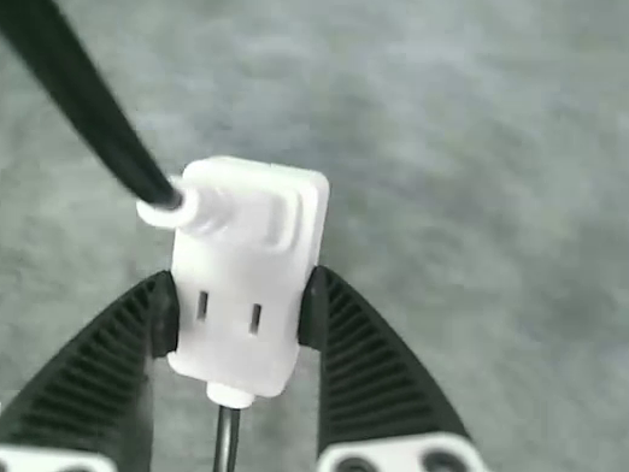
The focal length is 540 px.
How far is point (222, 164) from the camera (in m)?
0.12
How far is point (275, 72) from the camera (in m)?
0.14
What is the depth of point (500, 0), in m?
0.13
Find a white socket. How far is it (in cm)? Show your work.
Location: (246, 248)
Endpoints: (202, 380), (240, 159)
Size in pixels = sqrt((240 - 202)^2 + (380 - 159)^2) = 224 px
Physical size ≈ 5.2 cm
Depth = focal length * physical size / size in pixels = 540 * 5.2 / 224 = 12.5 cm
